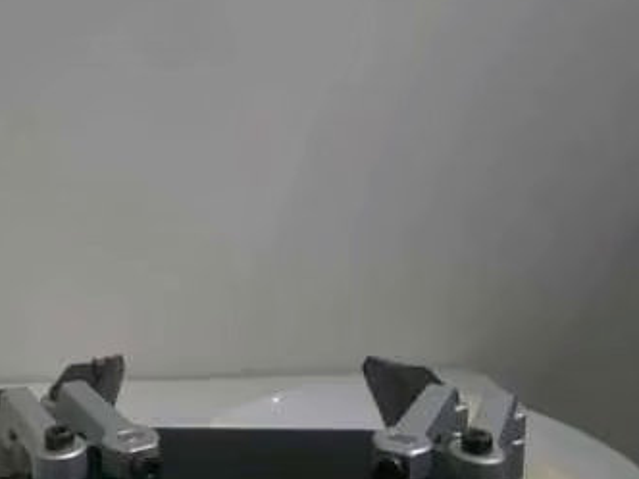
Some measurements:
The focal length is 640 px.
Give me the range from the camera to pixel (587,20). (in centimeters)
Around 69.6 cm.
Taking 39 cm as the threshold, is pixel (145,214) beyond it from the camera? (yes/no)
Yes.
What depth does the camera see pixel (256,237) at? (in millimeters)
Around 668 mm.
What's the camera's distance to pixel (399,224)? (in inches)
Around 27.4 in.
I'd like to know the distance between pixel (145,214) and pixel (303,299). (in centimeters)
Around 19.1 cm.
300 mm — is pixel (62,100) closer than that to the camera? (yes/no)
No.
